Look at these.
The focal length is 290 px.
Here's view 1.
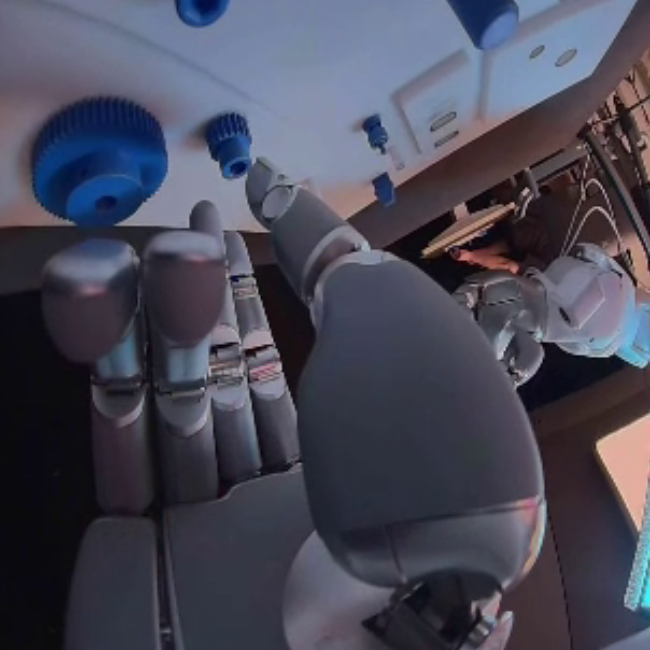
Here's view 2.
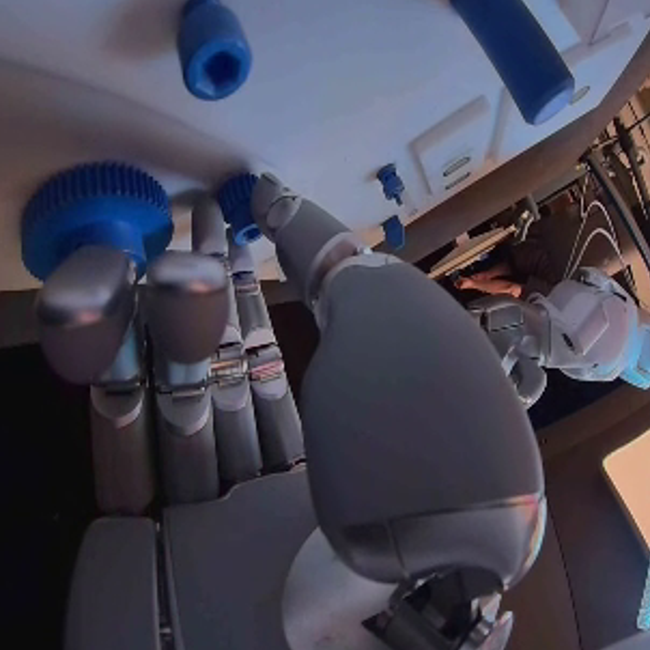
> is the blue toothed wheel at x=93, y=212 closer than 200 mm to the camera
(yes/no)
yes
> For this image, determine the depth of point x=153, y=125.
around 68 mm
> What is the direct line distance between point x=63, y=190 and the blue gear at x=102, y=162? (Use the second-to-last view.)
around 20 mm
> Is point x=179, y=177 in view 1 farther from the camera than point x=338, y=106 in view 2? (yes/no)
yes
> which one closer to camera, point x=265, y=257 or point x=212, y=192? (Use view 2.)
point x=212, y=192
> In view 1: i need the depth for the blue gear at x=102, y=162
around 80 mm
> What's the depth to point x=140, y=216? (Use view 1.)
around 147 mm
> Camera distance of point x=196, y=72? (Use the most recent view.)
around 39 mm
